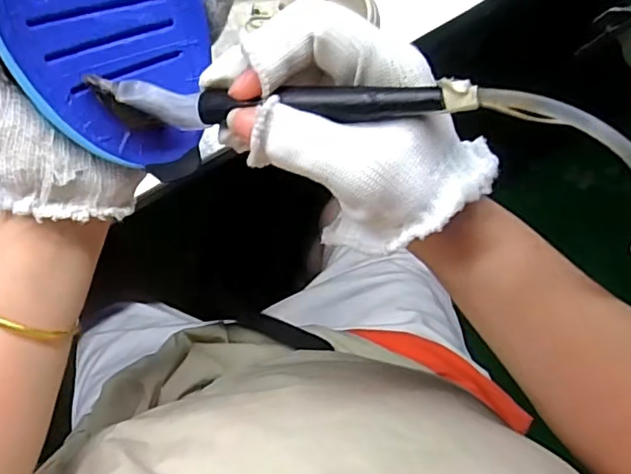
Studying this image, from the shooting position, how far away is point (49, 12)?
22.4 centimetres

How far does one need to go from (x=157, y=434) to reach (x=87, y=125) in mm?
157

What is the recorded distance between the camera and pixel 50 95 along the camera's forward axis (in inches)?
9.28

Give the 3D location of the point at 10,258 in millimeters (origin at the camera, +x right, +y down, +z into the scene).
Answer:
(-148, 10, 262)

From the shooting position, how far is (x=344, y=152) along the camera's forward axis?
21.7 centimetres

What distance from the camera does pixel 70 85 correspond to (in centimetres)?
24.1

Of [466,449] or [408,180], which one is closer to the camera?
[408,180]

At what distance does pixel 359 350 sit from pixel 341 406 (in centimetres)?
16.5

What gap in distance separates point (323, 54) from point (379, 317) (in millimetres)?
355

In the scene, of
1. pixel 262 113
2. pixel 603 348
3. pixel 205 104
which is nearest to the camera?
pixel 262 113

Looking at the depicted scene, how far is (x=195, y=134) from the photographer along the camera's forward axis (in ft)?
0.911

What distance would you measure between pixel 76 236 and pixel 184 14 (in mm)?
121

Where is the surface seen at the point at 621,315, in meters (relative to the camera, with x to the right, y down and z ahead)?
(0.140, 0.034, 0.282)

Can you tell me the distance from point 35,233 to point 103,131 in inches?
2.39

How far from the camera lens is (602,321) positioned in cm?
27.6

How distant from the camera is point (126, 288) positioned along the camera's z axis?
0.726 m

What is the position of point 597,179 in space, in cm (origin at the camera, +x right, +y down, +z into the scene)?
(61.4, -13.5, 131.2)

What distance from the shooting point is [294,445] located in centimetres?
25.3

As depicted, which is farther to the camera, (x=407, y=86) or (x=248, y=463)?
(x=248, y=463)

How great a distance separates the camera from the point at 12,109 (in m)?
0.231

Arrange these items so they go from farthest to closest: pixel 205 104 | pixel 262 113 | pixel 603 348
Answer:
pixel 603 348 > pixel 205 104 > pixel 262 113

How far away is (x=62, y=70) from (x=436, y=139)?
16.3 centimetres

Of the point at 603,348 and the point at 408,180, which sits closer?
the point at 408,180
